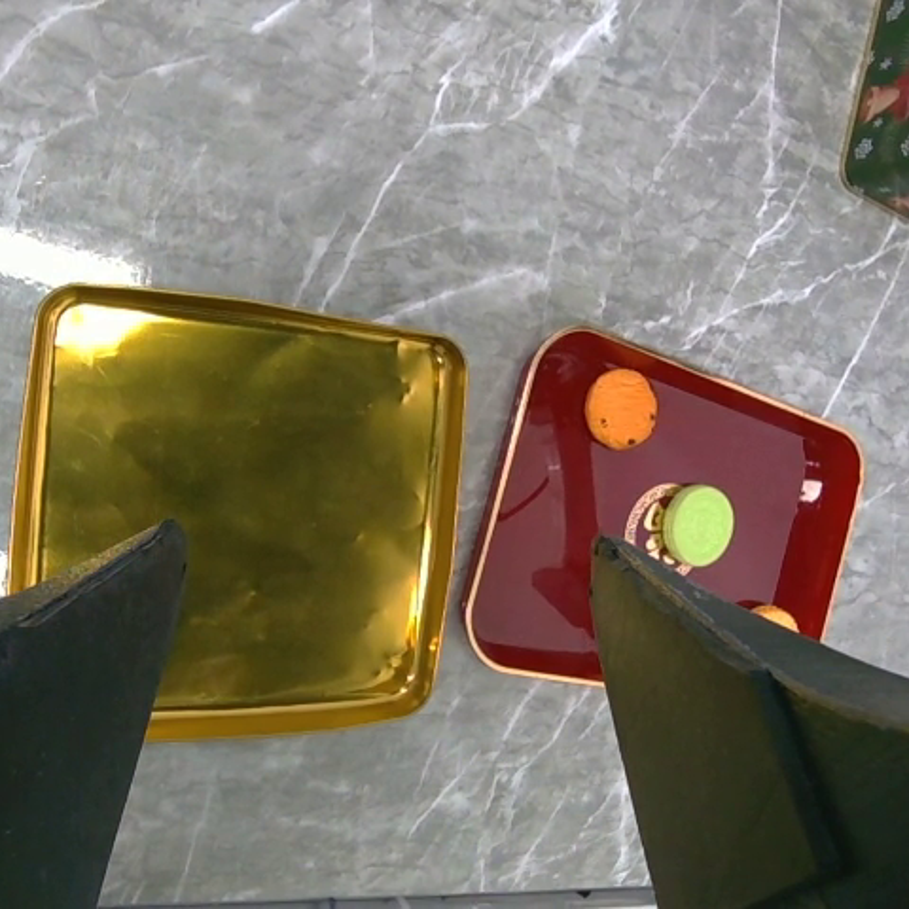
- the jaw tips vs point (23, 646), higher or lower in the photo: higher
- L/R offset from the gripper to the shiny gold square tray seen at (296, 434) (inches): 1.8 to the left
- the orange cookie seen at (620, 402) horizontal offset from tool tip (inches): 4.2 to the right
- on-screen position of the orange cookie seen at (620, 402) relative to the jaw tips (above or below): above
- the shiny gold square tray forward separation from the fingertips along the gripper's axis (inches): 5.0
